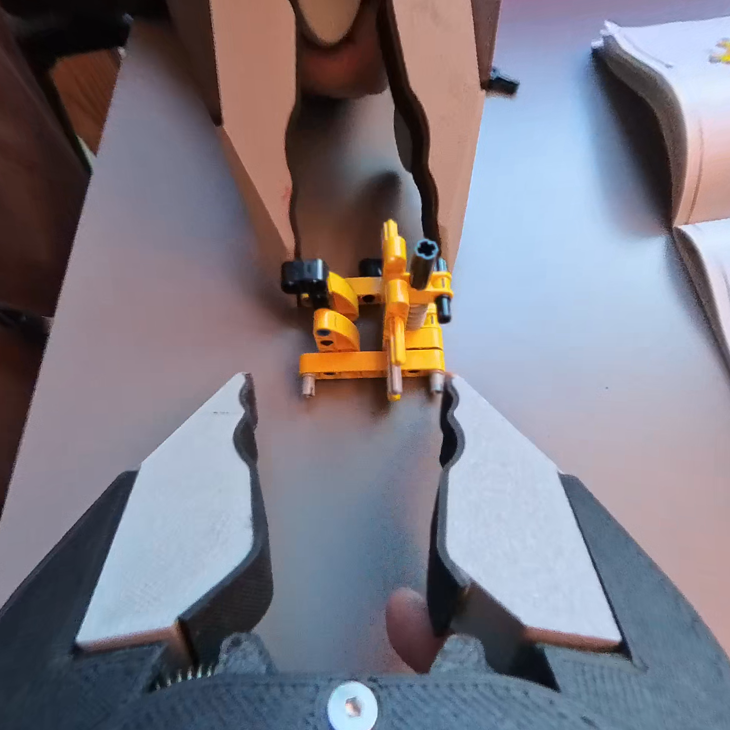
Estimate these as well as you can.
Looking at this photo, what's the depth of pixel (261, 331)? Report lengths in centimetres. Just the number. 18.0
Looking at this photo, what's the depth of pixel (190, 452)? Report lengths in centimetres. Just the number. 9.3
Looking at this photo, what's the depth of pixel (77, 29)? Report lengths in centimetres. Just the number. 35.1
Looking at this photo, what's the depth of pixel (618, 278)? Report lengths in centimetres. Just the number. 18.1
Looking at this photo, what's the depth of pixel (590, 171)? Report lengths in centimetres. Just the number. 20.5
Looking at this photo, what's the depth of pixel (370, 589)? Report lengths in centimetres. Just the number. 13.4
